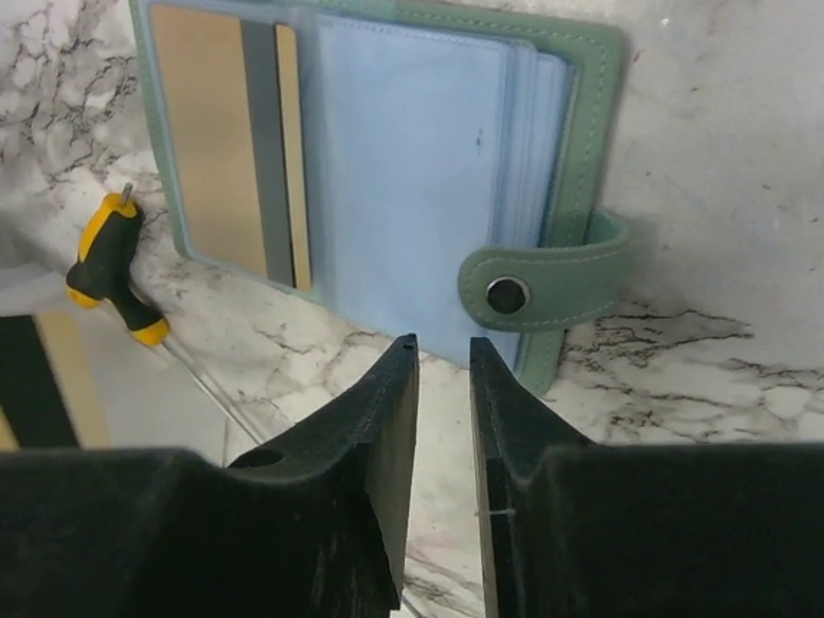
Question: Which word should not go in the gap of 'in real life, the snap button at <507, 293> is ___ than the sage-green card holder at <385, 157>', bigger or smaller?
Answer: bigger

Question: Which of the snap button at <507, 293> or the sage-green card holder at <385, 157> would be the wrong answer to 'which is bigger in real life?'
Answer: the snap button

